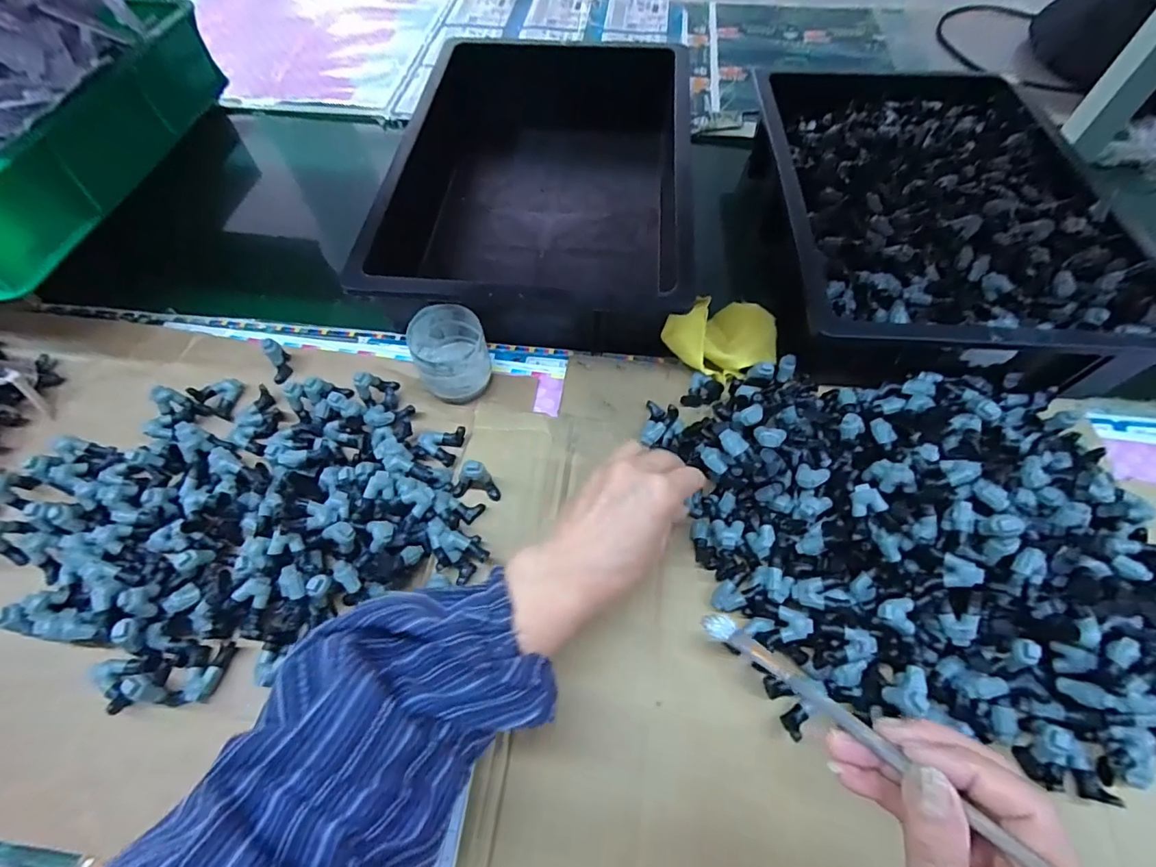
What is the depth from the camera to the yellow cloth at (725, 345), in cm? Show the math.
Opposite edges: (660, 338), (777, 338)
Actual span parallel to the image plane ≈ 10.9 cm
Apparent span = 777 - 660 = 117 px
Focal length ≈ 500 px
Distance from the camera = focal length × actual span / apparent span = 500 × 10.9 / 117 = 46.6 cm
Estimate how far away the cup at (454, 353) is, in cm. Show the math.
Opposite edges: (450, 303), (450, 403)
Actual span parallel to the image plane ≈ 9.0 cm
Apparent span = 403 - 303 = 100 px
Distance from the camera = focal length × actual span / apparent span = 500 × 9.0 / 100 = 45.0 cm
